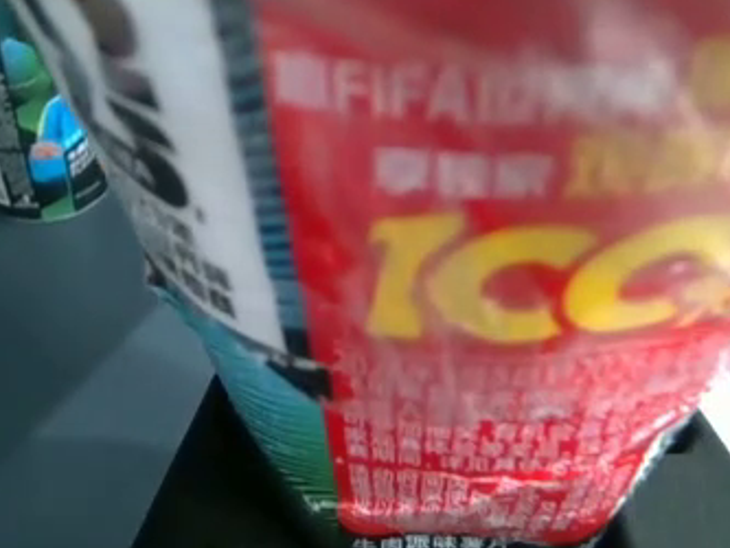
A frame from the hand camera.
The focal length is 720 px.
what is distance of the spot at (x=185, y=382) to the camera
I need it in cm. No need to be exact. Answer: About 30 cm
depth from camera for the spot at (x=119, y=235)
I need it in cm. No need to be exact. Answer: About 34 cm
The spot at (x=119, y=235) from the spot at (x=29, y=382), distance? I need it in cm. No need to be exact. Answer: About 9 cm
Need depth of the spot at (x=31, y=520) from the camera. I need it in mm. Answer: About 244 mm
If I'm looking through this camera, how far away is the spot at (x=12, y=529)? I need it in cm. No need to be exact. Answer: About 24 cm
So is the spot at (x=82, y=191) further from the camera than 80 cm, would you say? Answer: No
